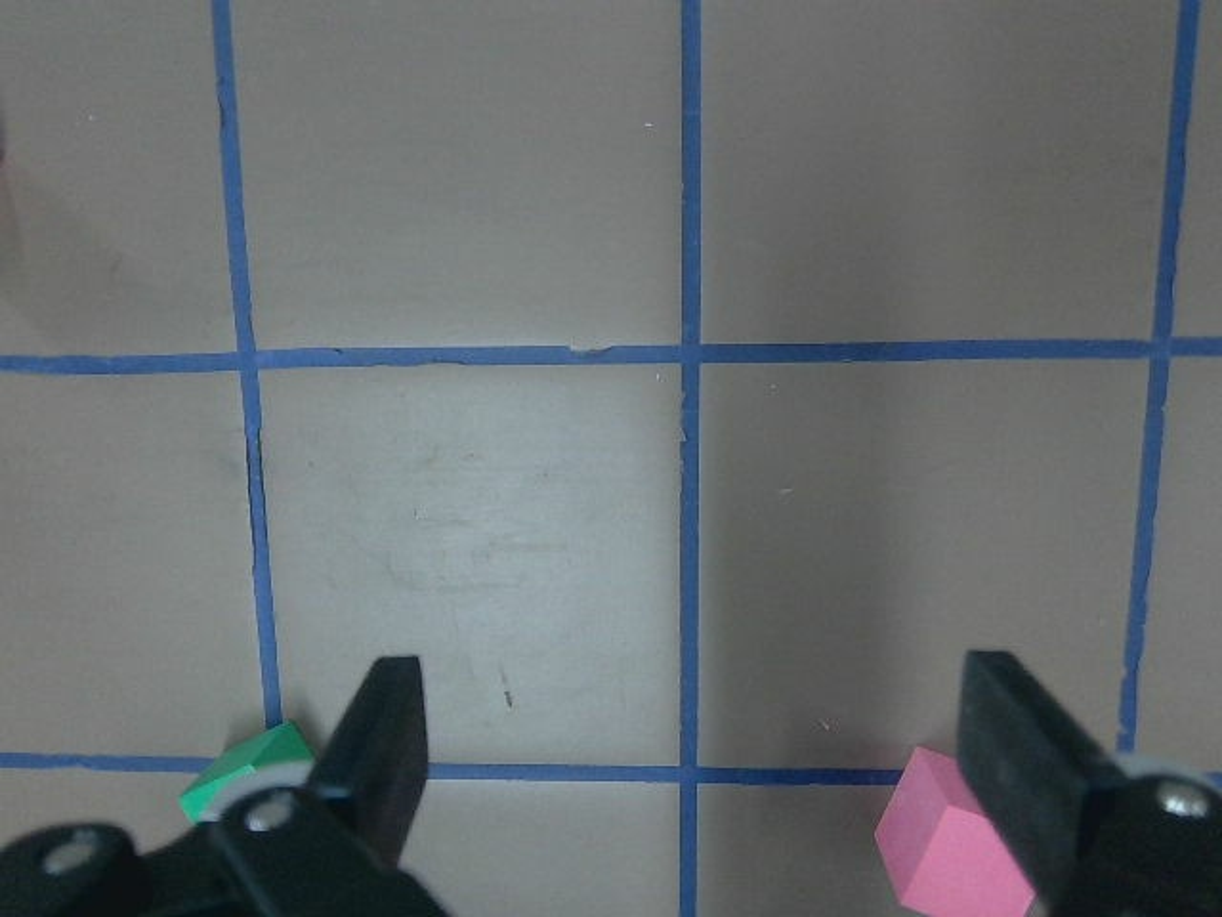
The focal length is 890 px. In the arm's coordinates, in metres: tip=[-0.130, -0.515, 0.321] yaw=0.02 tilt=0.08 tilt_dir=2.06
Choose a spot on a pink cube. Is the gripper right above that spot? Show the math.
Pink cube: at (948, 860)
Going straight down, the gripper lands at: (683, 445)
Gap right in the picture ≈ 0.129 m
Gap up in the picture ≈ -0.200 m
Picture right, in the arm's axes = (cos(yaw), sin(yaw)) = (cos(0.02), sin(0.02)) = (1.000, 0.020)
Picture up, in the arm's axes = (-sin(yaw), cos(yaw)) = (-0.020, 1.000)
Move = gap right · picture right + gap up · picture up = 0.129 · (1.000, 0.020) + (-0.200) · (-0.020, 1.000) = (0.133, -0.197) m
Target = tip + move = (-0.130, -0.515) + (0.133, -0.197) = (0.003, -0.712) m
Distance to move = √(0.133² + (-0.197)²) = 0.238 m
Lined up (within 0.02 m)? 0.238 ≥ 0.02, so no
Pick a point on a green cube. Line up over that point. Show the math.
Green cube: at (281, 746)
Going straight down, the gripper lands at: (683, 445)
Gap right in the picture ≈ -0.226 m
Gap up in the picture ≈ -0.169 m
Picture right, in the arm's axes = (cos(yaw), sin(yaw)) = (cos(0.02), sin(0.02)) = (1.000, 0.020)
Picture up, in the arm's axes = (-sin(yaw), cos(yaw)) = (-0.020, 1.000)
Move = gap right · picture right + gap up · picture up = -0.226 · (1.000, 0.020) + (-0.169) · (-0.020, 1.000) = (-0.223, -0.174) m
Target = tip + move = (-0.130, -0.515) + (-0.223, -0.174) = (-0.353, -0.689) m
Distance to move = √((-0.223)² + (-0.174)²) = 0.283 m
Lined up to begin with (within 0.02 m)? 0.283 ≥ 0.02, so no
